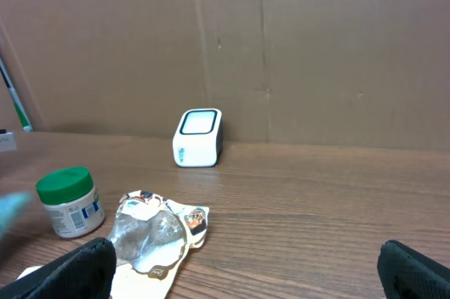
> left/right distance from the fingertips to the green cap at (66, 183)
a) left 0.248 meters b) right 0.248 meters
a
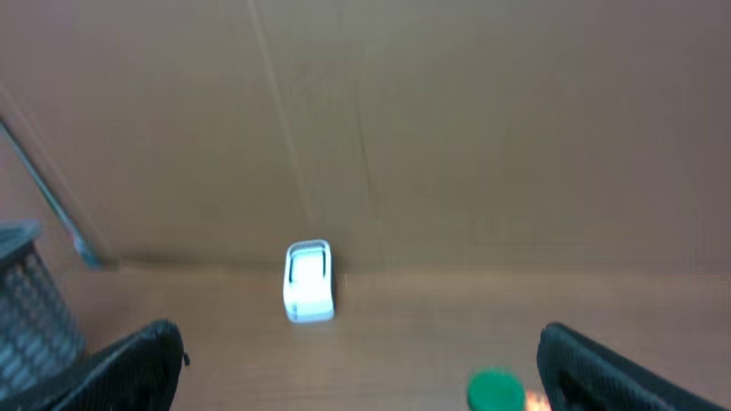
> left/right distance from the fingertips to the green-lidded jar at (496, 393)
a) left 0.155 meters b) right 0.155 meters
b
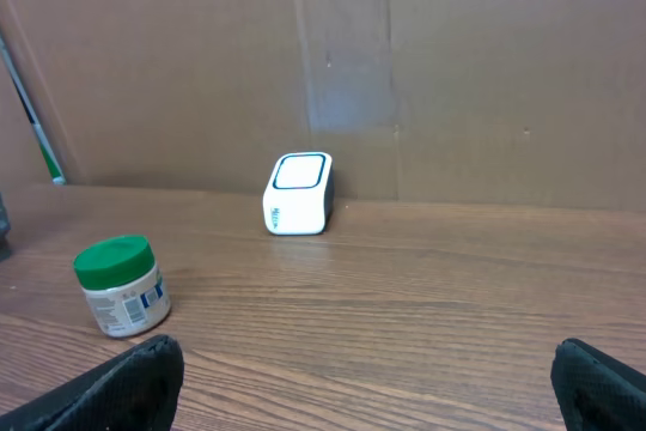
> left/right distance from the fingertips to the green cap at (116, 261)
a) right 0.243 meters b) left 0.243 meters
b
